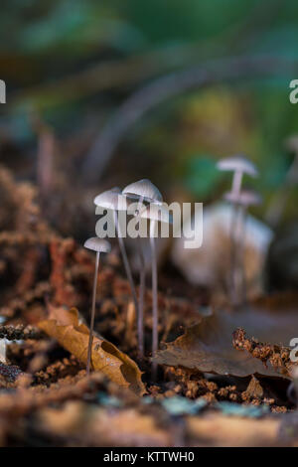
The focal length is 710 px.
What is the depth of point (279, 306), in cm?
25.8
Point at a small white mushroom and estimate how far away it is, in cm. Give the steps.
Pixel: (146, 197)
Endpoints: (144, 179), (154, 372)
Size in pixels = sqrt((154 - 144)^2 + (372 - 179)^2) = 193 px
True size ≈ 5.8 cm
Depth = focal length * true size / size in pixels = 710 * 5.8 / 193 = 21.3 cm
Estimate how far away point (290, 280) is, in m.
0.315
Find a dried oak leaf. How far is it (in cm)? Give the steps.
Pixel: (100, 348)
Endpoints: (49, 315), (145, 389)
Size in pixels = sqrt((145 - 49)^2 + (389 - 315)^2) = 121 px
True size ≈ 3.5 cm
Depth = focal length * true size / size in pixels = 710 * 3.5 / 121 = 20.5 cm
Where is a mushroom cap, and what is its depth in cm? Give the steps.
Pixel: (237, 165)
Endpoints: (218, 162), (256, 169)
Size in pixels = sqrt((256 - 218)^2 + (169 - 162)^2) = 39 px
True size ≈ 1.5 cm
Depth = focal length * true size / size in pixels = 710 * 1.5 / 39 = 27.3 cm
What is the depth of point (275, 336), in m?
0.238
